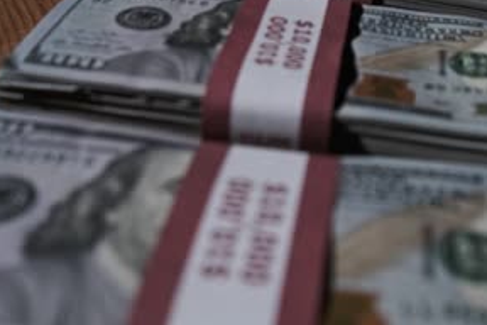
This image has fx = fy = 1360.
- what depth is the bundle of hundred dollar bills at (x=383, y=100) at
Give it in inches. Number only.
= 13.9
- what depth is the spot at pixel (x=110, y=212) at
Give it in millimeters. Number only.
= 315
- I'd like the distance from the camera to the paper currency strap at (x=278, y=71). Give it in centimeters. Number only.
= 35.4
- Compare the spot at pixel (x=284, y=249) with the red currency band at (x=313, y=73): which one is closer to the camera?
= spot at pixel (x=284, y=249)
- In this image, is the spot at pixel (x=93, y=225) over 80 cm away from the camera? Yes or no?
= No.
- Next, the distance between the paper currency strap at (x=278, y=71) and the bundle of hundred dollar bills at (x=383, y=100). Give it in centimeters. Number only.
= 2.8
